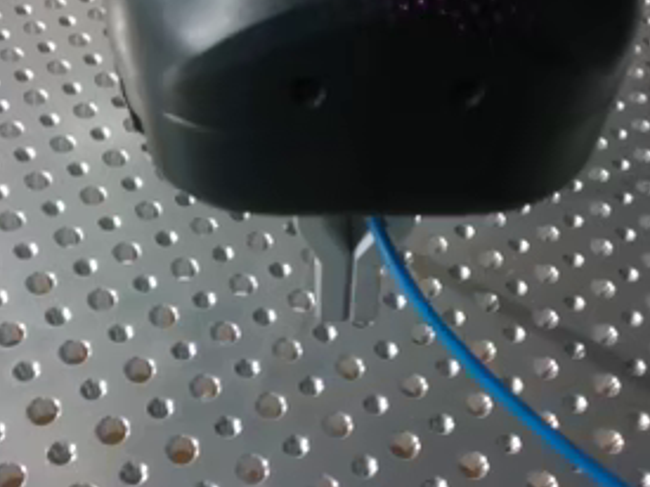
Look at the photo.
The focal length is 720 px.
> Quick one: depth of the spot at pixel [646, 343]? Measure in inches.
9.6 in
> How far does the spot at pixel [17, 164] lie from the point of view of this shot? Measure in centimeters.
25.2 cm
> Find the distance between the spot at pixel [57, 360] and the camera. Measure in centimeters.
20.6 cm
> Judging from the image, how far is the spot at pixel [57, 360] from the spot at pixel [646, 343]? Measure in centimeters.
18.9 cm
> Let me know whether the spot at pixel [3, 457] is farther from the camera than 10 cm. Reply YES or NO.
YES
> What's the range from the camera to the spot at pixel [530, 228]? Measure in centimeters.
27.2 cm
